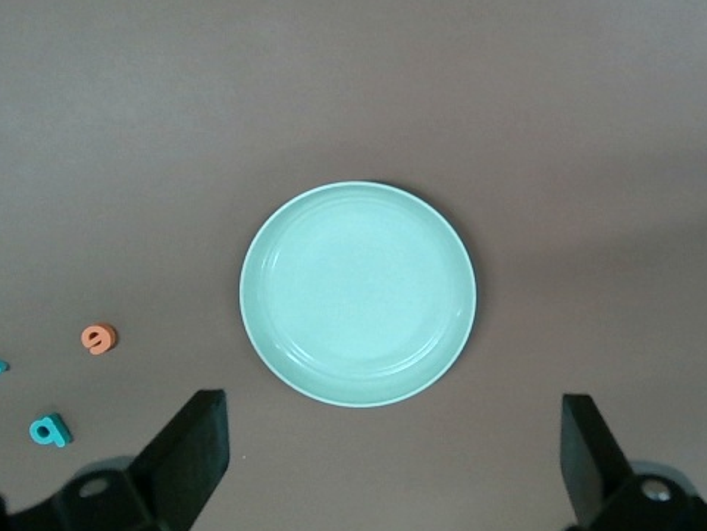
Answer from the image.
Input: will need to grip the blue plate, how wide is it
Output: approximately 8 inches
